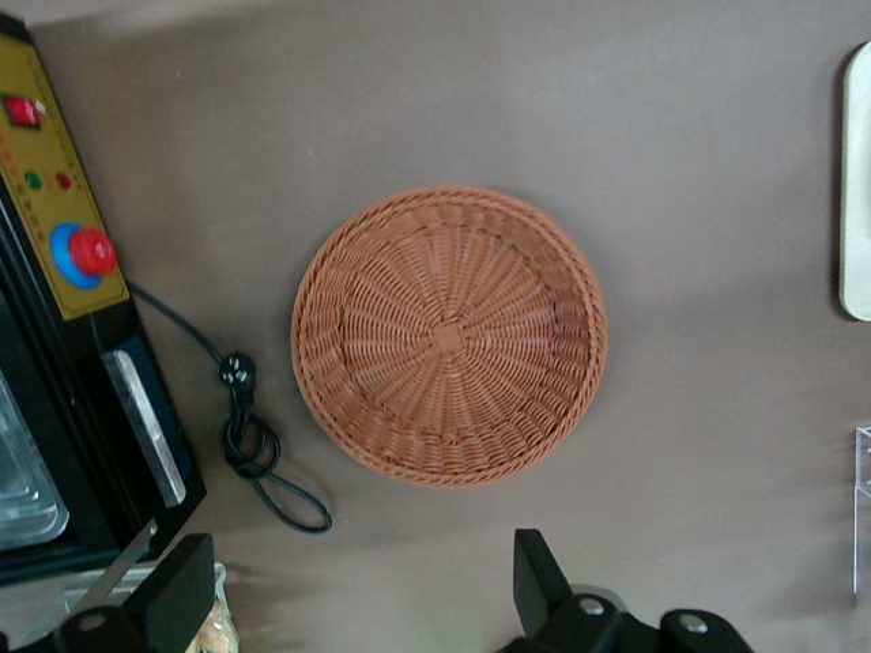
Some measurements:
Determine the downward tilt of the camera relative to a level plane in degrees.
76

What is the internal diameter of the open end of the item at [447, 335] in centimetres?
27

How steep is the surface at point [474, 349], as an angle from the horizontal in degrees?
1

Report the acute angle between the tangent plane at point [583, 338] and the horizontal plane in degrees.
49

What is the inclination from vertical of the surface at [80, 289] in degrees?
1

